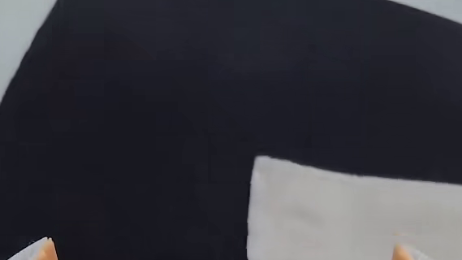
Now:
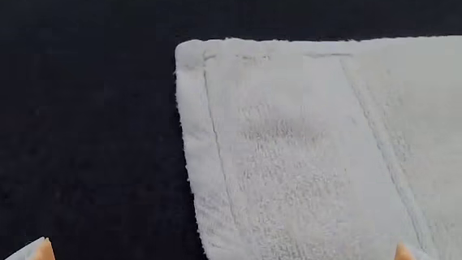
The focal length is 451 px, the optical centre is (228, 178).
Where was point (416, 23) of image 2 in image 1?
[401, 170]
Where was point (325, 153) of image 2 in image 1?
[319, 230]
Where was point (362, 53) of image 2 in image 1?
[357, 183]
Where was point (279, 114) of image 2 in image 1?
[301, 206]
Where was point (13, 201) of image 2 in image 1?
[155, 210]
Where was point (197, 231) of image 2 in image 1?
[247, 249]
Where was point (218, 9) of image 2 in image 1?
[283, 140]
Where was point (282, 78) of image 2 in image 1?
[308, 188]
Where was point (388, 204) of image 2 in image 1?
out of view
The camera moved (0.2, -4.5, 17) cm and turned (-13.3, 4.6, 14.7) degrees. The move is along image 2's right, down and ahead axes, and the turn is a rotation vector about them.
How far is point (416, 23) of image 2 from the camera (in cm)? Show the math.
Match in image 1: (401, 170)
Lens distortion: too large to triangulate
Depth: about 23.7 cm
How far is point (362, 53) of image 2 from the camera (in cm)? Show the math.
Match in image 1: (357, 183)
Lens distortion: too large to triangulate
Depth: about 21.6 cm
